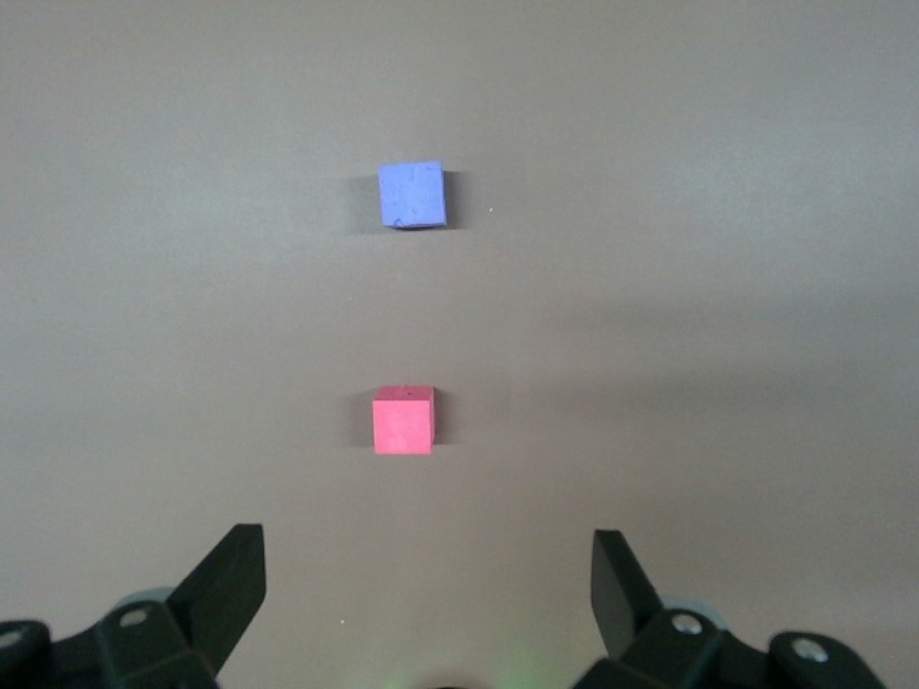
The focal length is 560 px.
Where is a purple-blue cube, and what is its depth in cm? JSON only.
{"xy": [412, 201], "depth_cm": 54.5}
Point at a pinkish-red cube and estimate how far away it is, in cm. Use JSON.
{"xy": [404, 408], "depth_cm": 58.3}
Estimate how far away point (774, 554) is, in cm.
67.1
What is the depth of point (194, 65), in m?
0.579
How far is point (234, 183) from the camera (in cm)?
60.1
